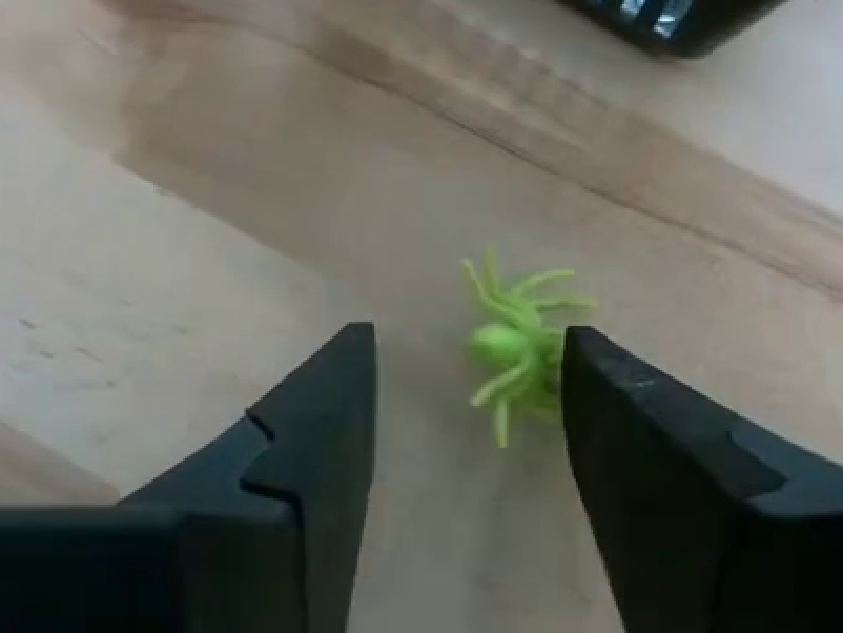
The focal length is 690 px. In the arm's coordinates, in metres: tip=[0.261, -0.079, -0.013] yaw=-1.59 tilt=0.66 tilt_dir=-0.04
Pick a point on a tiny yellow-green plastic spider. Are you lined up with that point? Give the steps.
Tiny yellow-green plastic spider: at (516, 348)
Going straight down, the gripper lands at: (483, 367)
Offset right in the picture ≈ 0.005 m
Offset up in the picture ≈ 0.003 m
Picture right, in the arm's axes = (cos(yaw), sin(yaw)) = (cos(-1.59), sin(-1.59)) = (-0.019, -1.000)
Picture up, in the arm's axes = (-sin(yaw), cos(yaw)) = (1.000, -0.019)
Move = offset right × picture right + offset up × picture up = 0.005 × (-0.019, -1.000) + 0.003 × (1.000, -0.019) = (0.003, -0.005) m
New position = tip + move = (0.261, -0.079) + (0.003, -0.005) = (0.264, -0.084) m
Distance to move = √(0.003² + (-0.005)²) = 0.006 m
Lined up (within 0.02 m)? 0.006 < 0.02, so yes
